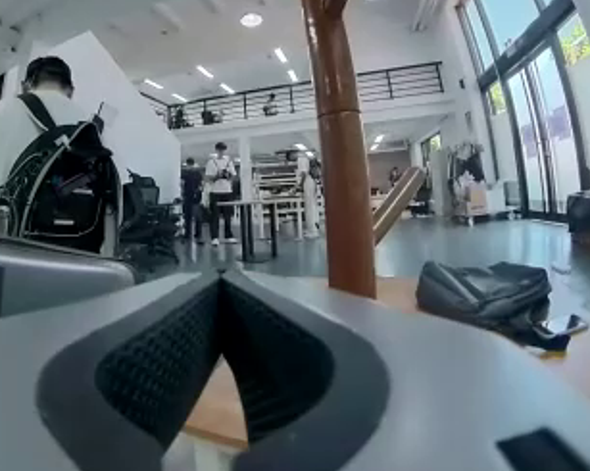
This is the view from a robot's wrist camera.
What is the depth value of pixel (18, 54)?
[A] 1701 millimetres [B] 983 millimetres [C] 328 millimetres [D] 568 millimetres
A
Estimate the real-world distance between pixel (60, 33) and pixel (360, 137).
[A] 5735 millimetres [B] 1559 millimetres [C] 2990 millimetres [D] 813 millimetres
C
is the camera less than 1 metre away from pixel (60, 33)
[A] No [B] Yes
A
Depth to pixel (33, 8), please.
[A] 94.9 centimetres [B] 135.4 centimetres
B
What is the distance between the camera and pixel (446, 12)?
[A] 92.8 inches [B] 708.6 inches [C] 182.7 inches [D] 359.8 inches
C
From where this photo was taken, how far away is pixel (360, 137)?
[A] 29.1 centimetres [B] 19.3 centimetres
B
